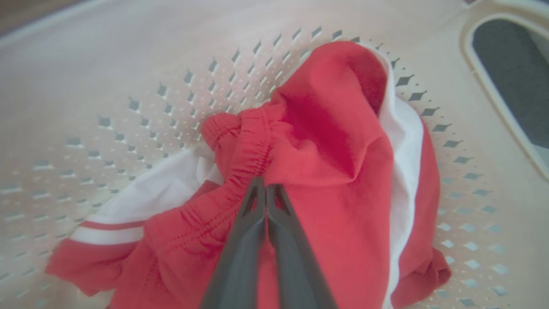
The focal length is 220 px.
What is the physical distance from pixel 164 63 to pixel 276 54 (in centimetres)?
6.7

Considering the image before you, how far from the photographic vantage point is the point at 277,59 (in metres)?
0.141

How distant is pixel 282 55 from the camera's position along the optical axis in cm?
14.0

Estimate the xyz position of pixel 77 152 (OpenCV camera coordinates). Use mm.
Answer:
(-100, -1, 105)

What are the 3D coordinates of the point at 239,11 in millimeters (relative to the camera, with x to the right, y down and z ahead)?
(-16, -66, 102)

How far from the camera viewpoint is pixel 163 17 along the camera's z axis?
0.274 feet

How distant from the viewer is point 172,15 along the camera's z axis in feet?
0.281

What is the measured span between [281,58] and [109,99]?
0.324 ft

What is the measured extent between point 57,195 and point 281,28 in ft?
0.512

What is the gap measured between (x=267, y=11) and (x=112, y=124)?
0.097m

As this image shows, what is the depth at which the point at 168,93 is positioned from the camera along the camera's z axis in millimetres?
118

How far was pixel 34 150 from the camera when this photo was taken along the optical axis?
8.6cm

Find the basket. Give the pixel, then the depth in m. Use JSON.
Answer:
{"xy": [118, 84], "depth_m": 0.094}

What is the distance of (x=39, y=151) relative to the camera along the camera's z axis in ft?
0.290

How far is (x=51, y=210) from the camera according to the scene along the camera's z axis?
0.116 meters
